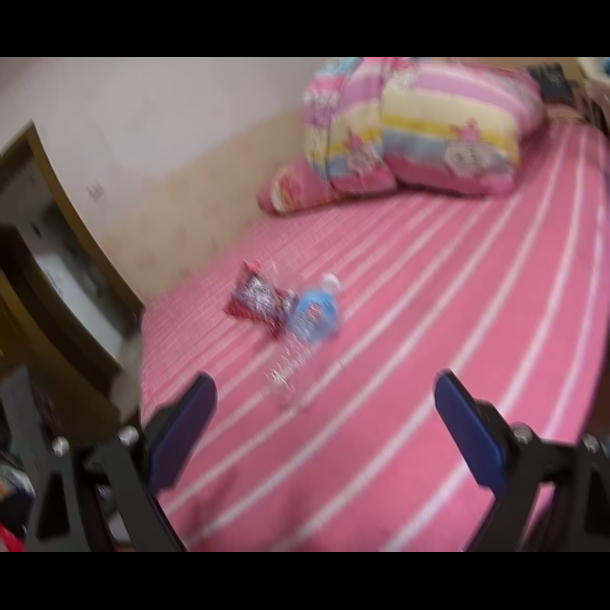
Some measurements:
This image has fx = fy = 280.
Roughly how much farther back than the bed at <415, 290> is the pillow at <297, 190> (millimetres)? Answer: 613
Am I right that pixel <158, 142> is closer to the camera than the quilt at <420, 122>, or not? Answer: No.
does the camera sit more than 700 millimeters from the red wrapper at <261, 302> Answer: No.
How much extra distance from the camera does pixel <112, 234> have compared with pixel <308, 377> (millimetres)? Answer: 998
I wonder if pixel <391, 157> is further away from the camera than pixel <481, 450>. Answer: Yes.
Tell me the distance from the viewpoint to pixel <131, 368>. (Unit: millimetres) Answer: 2340
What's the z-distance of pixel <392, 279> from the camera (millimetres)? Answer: 418
